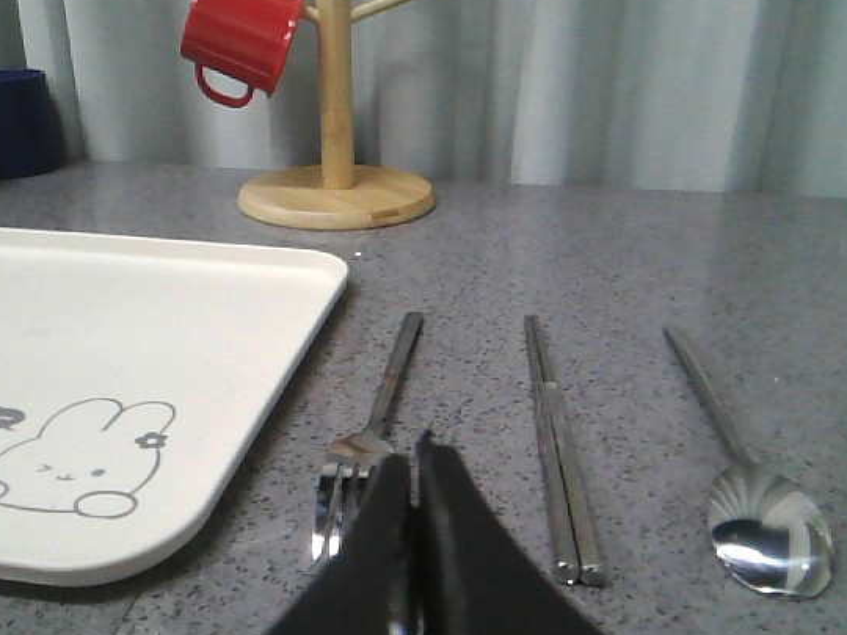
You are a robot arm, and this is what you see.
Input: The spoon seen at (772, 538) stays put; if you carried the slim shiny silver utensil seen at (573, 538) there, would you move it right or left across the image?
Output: right
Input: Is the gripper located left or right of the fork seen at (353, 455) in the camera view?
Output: right
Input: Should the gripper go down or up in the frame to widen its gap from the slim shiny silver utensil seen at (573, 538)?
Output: up
